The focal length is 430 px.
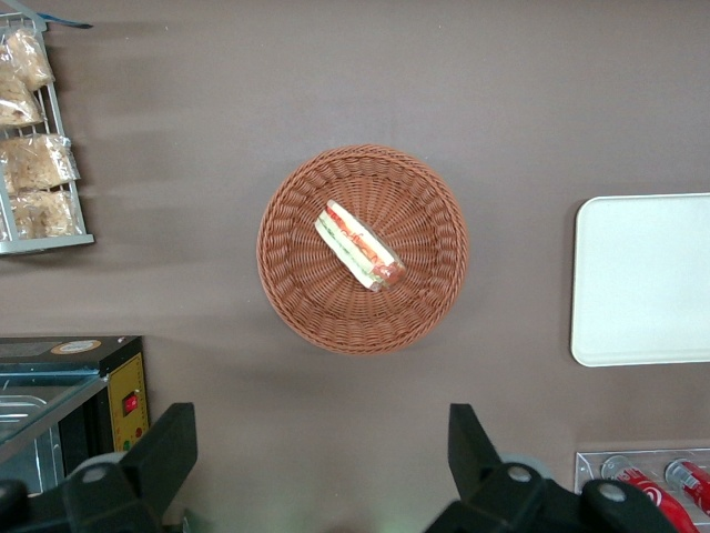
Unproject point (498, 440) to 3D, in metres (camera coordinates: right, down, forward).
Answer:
(0.236, 0.282, 0.720)

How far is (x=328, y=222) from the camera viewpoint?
568 mm

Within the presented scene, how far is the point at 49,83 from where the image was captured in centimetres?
54.8

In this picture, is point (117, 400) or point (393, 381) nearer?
point (117, 400)

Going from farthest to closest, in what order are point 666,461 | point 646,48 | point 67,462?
point 666,461, point 646,48, point 67,462

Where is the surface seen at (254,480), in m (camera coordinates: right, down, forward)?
(-0.163, 0.327, 0.673)

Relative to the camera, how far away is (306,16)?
22.54 inches

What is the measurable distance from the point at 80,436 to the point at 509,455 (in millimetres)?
644

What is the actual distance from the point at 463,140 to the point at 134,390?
586 millimetres

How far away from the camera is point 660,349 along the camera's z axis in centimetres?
65.0

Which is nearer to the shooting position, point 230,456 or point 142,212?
point 142,212

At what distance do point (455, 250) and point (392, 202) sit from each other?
0.110 metres

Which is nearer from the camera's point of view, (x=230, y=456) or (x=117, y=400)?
(x=117, y=400)

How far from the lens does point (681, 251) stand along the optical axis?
626mm

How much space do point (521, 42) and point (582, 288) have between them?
0.356m

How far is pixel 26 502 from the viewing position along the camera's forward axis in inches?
3.68

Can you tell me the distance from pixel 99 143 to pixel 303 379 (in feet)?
1.442

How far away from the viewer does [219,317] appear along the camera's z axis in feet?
2.083

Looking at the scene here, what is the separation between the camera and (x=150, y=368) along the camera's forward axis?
2.109 feet

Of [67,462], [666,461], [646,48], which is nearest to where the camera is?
[67,462]

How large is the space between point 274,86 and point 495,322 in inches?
18.21

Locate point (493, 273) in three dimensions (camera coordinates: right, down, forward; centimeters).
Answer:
(19.9, 0.2, 63.3)

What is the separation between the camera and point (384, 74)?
1.922ft
